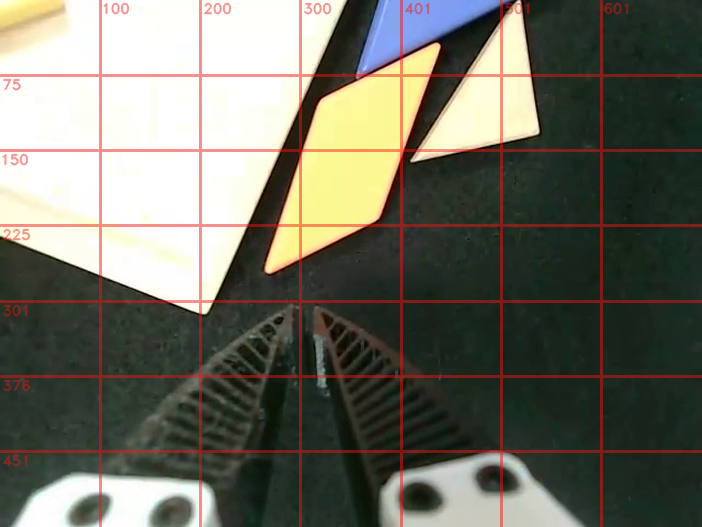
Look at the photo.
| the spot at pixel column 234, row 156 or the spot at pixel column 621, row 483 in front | the spot at pixel column 234, row 156 |
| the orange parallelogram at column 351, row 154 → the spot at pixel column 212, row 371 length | 0.069 m |
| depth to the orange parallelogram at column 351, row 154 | 0.138 m |
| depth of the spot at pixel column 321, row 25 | 0.131 m |
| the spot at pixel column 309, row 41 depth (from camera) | 0.131 m |
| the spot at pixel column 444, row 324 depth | 0.155 m |
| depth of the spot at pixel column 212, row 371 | 0.103 m |
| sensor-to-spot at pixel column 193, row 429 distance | 0.088 m |
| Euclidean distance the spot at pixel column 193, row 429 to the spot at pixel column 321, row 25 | 0.102 m |
